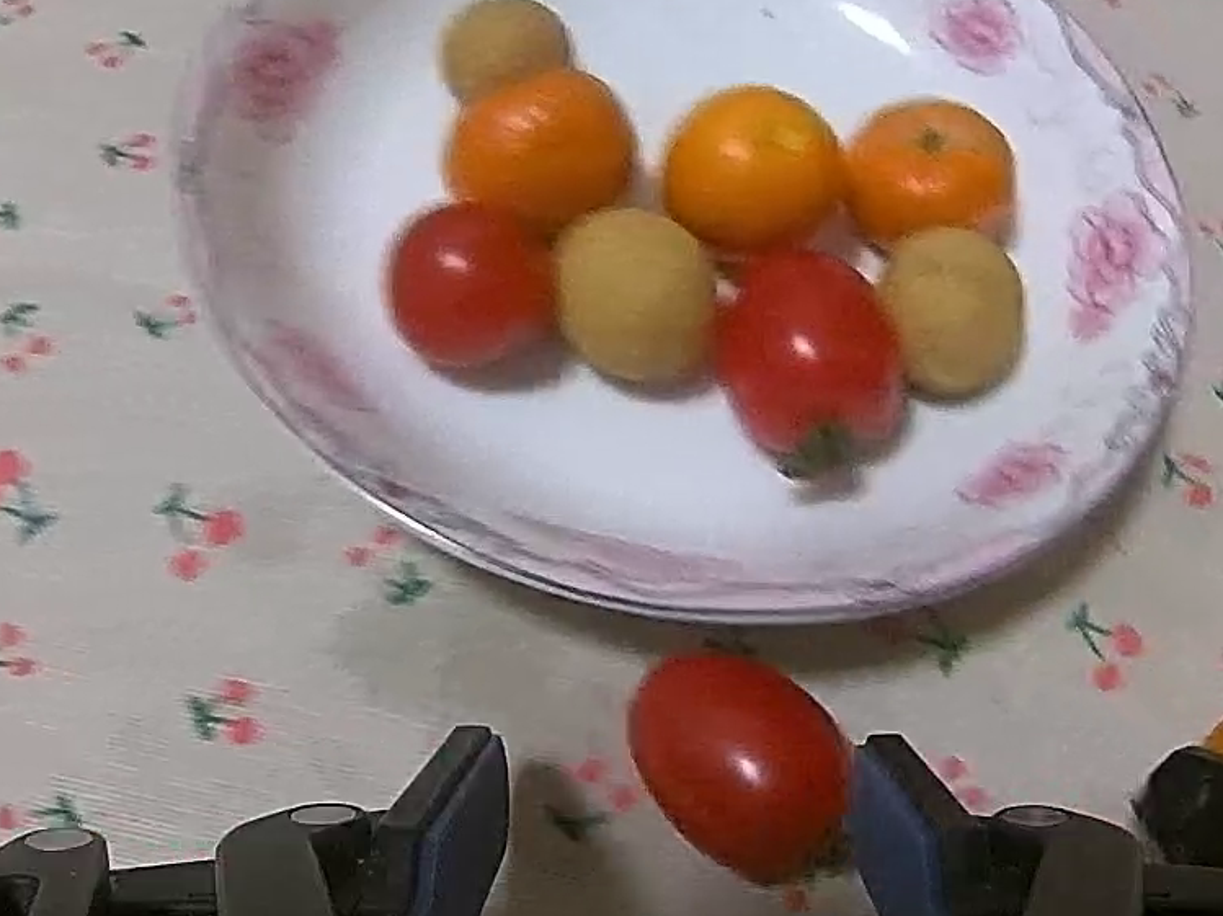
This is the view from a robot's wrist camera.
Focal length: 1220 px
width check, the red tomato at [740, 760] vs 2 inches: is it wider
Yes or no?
no

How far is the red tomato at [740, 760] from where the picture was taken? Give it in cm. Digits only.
16.4

